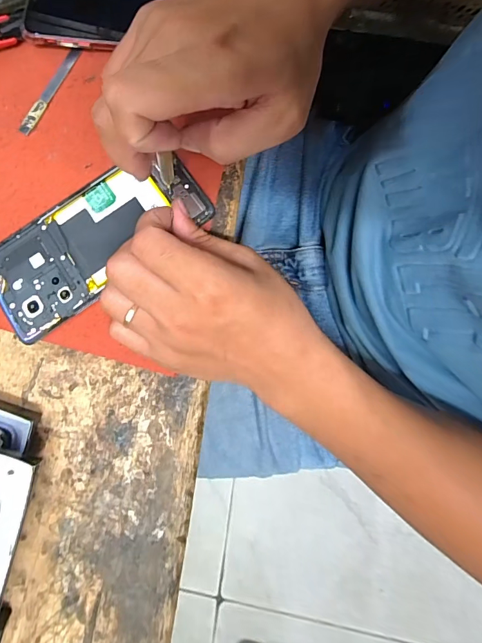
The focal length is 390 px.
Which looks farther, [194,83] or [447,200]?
[447,200]

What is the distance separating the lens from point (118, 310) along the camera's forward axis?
0.762 ft

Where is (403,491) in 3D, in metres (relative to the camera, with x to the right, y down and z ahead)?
(0.090, 0.089, 0.307)

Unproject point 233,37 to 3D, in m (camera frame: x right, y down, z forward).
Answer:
(-0.002, -0.123, 0.144)

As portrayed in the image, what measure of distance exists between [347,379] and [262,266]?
0.081 meters

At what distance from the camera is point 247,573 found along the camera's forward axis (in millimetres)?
1033

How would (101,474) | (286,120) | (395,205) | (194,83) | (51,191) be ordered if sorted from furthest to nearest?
(395,205), (101,474), (51,191), (286,120), (194,83)

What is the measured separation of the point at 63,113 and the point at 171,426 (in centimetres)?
24.0

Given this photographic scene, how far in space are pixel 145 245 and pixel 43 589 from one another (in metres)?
0.221

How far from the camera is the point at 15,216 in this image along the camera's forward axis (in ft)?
0.818

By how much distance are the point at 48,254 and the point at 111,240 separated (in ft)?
0.150

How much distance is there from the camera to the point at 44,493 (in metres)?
0.274

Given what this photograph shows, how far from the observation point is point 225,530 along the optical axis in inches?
40.89

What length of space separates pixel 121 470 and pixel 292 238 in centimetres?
28.1

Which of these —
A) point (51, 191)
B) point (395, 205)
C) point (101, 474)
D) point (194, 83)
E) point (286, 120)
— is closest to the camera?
point (194, 83)

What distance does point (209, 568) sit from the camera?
102.2 cm

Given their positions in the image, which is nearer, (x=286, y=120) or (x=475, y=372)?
(x=286, y=120)

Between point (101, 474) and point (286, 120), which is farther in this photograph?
point (101, 474)

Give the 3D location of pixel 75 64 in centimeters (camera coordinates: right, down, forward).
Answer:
(-12.9, -20.3, 24.6)

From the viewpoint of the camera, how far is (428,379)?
0.365 metres

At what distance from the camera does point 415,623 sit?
1082 mm

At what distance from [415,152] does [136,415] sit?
0.270 meters

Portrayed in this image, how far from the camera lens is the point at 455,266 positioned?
0.292m
